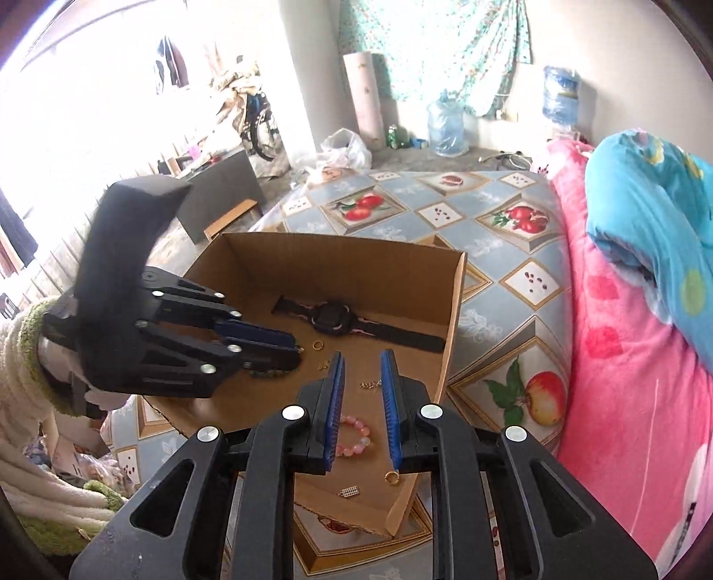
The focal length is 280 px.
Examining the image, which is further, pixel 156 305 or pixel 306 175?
pixel 306 175

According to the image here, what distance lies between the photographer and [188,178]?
47.86 inches

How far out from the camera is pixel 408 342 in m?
0.298

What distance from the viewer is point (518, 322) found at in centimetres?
27.2

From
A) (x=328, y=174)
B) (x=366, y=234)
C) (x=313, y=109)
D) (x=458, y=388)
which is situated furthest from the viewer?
(x=313, y=109)

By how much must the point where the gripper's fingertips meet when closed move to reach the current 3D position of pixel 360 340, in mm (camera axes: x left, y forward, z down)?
(6, 184, 17)

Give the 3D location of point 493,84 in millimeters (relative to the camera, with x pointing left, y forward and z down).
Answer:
(-839, 1248, -1357)

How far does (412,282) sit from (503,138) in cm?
190.4

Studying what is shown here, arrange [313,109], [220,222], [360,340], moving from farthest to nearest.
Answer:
[313,109], [220,222], [360,340]

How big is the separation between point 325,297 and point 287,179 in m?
1.692

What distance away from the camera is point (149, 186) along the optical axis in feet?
0.288

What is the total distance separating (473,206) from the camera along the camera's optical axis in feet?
1.465

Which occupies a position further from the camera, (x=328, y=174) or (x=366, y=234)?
(x=328, y=174)

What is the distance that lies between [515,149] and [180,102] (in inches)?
104.65

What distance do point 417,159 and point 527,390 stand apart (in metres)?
1.749

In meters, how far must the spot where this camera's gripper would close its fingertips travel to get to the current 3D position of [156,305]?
0.143

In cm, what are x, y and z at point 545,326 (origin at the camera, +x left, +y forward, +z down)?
(-20.1, 25.5, 3.7)

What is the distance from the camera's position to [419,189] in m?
0.509

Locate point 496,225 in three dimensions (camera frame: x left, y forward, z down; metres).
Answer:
(-0.212, 0.397, -0.109)

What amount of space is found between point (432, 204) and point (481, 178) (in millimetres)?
156

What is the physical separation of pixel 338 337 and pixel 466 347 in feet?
0.483

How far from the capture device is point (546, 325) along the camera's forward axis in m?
0.256

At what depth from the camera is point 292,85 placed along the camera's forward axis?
4.333ft

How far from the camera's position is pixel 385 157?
1741 mm

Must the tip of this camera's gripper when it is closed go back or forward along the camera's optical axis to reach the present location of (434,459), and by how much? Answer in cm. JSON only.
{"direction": "back", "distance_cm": 6.3}

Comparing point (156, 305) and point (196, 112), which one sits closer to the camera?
point (156, 305)

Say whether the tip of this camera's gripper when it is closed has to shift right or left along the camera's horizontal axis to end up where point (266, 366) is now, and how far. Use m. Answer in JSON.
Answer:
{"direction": "left", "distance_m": 0.065}
